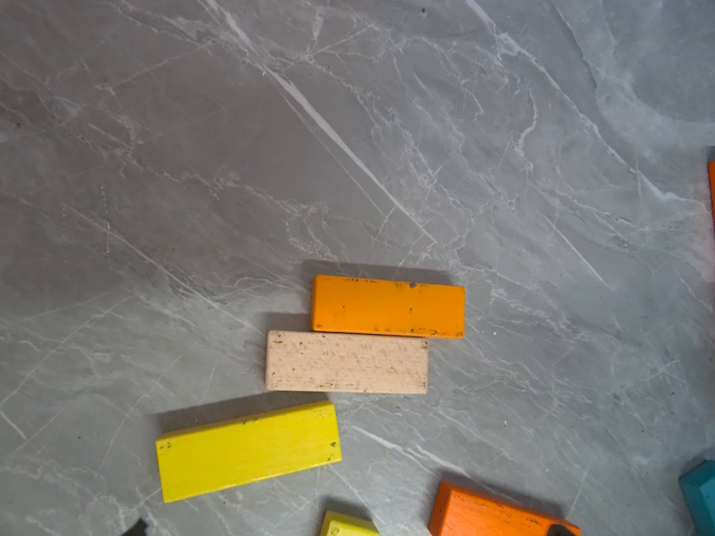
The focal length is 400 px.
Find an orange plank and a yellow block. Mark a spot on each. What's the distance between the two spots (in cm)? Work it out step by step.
Orange plank: pixel (482, 525), depth ~ 22.3 cm
Yellow block: pixel (233, 453), depth ~ 19.7 cm
Gap in the image plane ~ 13.9 cm
Depth gap = 22.3 - 19.7 = 2.6 cm
Straight-line distance = sqrt(gap in the image plane**2 + depth gap**2) = sqrt(13.9**2 + 2.6**2) = 14.1 cm
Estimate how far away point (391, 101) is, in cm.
23.9
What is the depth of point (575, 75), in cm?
26.7
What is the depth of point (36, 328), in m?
0.195
